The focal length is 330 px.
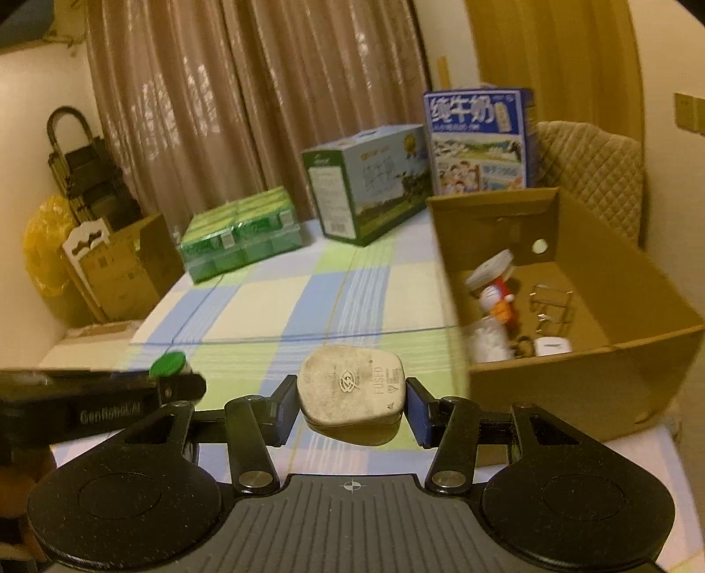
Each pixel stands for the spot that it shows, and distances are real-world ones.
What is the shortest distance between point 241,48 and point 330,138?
2.133 ft

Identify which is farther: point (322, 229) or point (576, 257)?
point (322, 229)

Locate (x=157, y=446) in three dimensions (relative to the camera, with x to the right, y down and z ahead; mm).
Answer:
(-45, 32, 61)

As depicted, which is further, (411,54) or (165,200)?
(165,200)

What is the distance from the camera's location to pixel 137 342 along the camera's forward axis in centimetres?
54.1

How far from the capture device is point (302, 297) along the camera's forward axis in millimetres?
548

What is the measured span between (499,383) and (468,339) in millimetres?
140

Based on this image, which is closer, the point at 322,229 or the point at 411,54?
the point at 322,229

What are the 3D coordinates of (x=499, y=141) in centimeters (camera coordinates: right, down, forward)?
(28.7, -32.0, 54.1)

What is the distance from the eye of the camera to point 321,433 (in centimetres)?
12.7

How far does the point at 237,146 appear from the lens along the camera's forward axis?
150.2 cm

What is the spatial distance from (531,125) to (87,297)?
68.90 inches

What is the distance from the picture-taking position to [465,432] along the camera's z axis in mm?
76

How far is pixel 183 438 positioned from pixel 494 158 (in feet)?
2.24

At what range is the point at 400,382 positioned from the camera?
0.13 m

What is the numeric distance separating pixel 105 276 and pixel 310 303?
3.854 feet

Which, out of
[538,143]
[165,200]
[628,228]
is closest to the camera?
[538,143]

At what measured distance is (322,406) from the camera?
0.412 ft

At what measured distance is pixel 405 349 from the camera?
0.40 meters

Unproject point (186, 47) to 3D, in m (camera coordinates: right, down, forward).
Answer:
(-0.859, -1.333, 1.154)

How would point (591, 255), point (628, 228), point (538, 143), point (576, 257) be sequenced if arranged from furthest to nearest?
point (628, 228), point (538, 143), point (576, 257), point (591, 255)

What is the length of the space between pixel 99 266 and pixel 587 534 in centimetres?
157.7

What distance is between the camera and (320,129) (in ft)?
4.76
